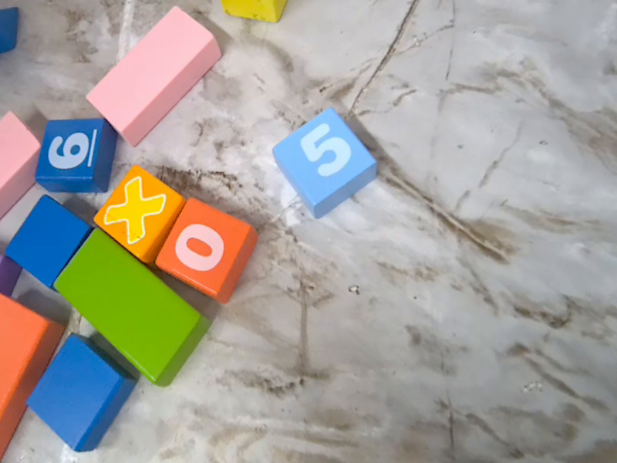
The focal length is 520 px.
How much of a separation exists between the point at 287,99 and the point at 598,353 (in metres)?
0.144

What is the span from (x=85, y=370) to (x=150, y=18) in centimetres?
16.5

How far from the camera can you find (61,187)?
22.1 centimetres

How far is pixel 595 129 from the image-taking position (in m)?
0.216

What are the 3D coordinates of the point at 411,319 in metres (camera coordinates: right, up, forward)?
(0.035, -0.029, 0.199)

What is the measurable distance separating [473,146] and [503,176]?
0.051ft

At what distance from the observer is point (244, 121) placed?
0.755ft

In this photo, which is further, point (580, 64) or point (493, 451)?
point (580, 64)

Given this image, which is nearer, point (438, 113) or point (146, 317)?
point (146, 317)

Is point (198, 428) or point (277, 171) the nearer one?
point (198, 428)

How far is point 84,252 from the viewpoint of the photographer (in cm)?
20.1

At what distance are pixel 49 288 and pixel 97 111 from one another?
0.284 feet

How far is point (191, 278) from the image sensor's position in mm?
194

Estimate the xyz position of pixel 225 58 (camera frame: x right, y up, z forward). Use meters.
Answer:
(-0.041, 0.077, 0.242)

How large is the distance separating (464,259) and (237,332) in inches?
3.47

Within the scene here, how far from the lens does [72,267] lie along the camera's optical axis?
199 millimetres

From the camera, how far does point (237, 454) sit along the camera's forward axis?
7.42 inches

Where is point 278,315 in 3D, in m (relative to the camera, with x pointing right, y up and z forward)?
(-0.013, -0.030, 0.203)

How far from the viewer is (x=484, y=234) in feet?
0.678

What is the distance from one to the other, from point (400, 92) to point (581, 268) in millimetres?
91

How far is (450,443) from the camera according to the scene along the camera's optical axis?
0.610 ft
